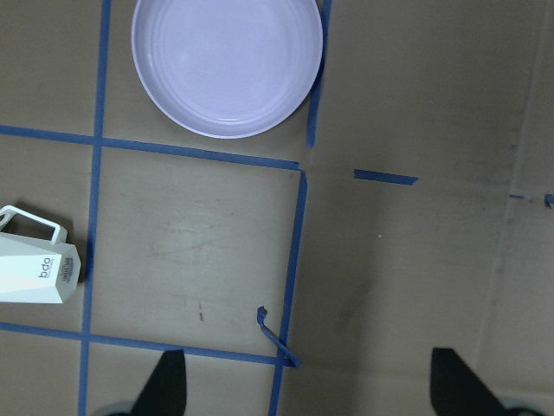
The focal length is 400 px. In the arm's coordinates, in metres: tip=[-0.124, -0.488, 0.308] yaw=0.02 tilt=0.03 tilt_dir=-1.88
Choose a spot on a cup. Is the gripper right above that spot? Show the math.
Cup: at (35, 269)
Spot straight below the gripper: (292, 222)
Gap right in the image ≈ -0.269 m
Gap up in the image ≈ -0.038 m
Image right, in the arm's axes = (cos(yaw), sin(yaw)) = (cos(0.02), sin(0.02)) = (1.000, 0.020)
Image up, in the arm's axes = (-sin(yaw), cos(yaw)) = (-0.020, 1.000)
Move = gap right × image right + gap up × image up = -0.269 × (1.000, 0.020) + (-0.038) × (-0.020, 1.000) = (-0.268, -0.043) m
Goal = tip + move = (-0.124, -0.488) + (-0.268, -0.043) = (-0.392, -0.531) m
Distance to move = √((-0.268)² + (-0.043)²) = 0.271 m
Lined up (within 0.02 m)? 0.271 ≥ 0.02, so no
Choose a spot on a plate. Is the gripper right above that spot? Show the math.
Plate: at (227, 65)
Spot straight below the gripper: (292, 222)
Gap right in the image ≈ -0.072 m
Gap up in the image ≈ 0.176 m
Image right, in the arm's axes = (cos(yaw), sin(yaw)) = (cos(0.02), sin(0.02)) = (1.000, 0.020)
Image up, in the arm's axes = (-sin(yaw), cos(yaw)) = (-0.020, 1.000)
Move = gap right × image right + gap up × image up = -0.072 × (1.000, 0.020) + 0.176 × (-0.020, 1.000) = (-0.076, 0.175) m
Goal = tip + move = (-0.124, -0.488) + (-0.076, 0.175) = (-0.200, -0.313) m
Distance to move = √((-0.076)² + 0.175²) = 0.191 m
Lined up (within 0.02 m)? 0.191 ≥ 0.02, so no
